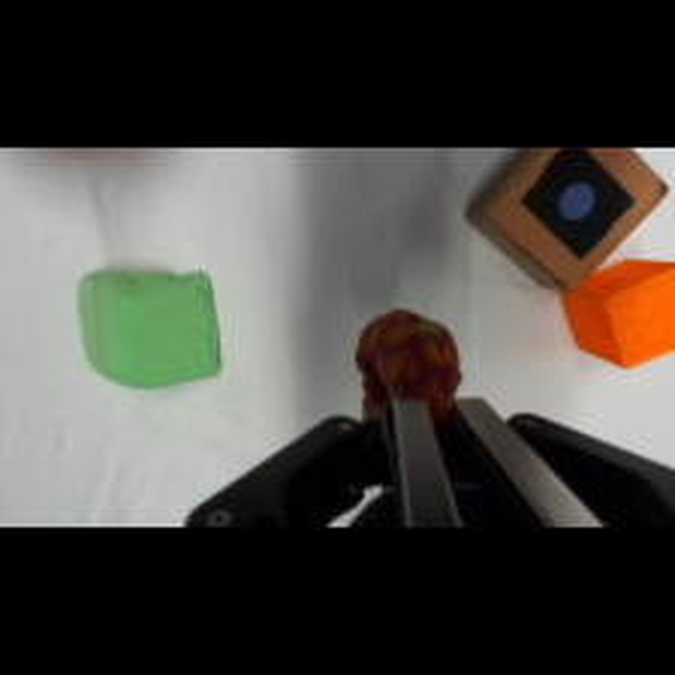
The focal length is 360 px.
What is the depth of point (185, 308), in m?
0.27
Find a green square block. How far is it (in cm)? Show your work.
Location: (143, 332)
Edges: (149, 275), (149, 387)
Size in the image = 387 - 275 = 112 px
Real size ≈ 8.2 cm
Depth = focal length * real size / size in the image = 360 * 8.2 / 112 = 26.4 cm
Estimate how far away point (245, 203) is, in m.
0.28
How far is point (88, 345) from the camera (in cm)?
27.8
